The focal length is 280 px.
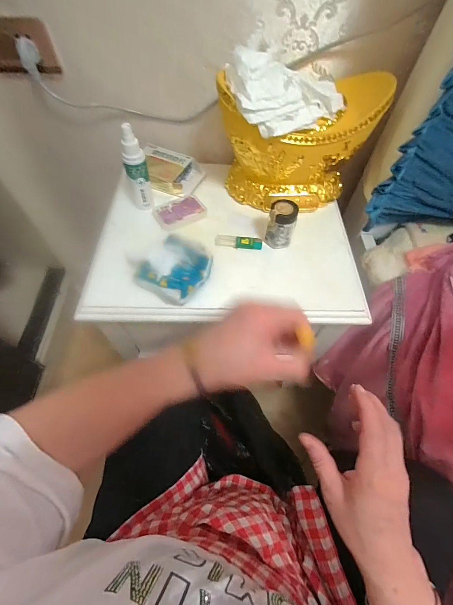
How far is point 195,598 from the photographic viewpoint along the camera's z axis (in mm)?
211

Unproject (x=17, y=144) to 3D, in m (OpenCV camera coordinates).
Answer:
(-0.464, -0.350, 0.627)

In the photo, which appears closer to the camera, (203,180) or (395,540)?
(395,540)

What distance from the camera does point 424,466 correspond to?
40.4 cm

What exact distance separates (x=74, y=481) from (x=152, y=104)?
0.66m

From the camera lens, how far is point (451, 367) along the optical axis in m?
0.42

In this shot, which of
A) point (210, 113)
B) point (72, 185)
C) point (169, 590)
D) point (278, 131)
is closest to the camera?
point (169, 590)

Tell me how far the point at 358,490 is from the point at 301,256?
358mm

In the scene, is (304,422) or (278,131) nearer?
(278,131)

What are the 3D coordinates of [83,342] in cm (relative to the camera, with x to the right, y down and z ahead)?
(-36.5, 10.2, 71.4)

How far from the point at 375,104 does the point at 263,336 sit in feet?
1.45

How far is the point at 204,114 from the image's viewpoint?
0.59 m

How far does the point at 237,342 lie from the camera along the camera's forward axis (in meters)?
0.25

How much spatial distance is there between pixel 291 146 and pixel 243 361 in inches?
14.87

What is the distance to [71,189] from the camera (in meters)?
0.79

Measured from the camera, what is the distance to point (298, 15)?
0.46m

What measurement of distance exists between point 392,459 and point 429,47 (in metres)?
0.60

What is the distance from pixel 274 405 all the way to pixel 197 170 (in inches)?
27.39

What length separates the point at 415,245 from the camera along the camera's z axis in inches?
21.12

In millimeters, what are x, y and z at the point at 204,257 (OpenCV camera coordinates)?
(-35, -71, 443)

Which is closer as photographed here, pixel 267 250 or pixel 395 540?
pixel 395 540

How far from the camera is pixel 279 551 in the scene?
351 mm

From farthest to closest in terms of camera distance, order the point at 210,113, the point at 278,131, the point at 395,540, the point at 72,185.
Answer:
the point at 72,185 → the point at 210,113 → the point at 278,131 → the point at 395,540
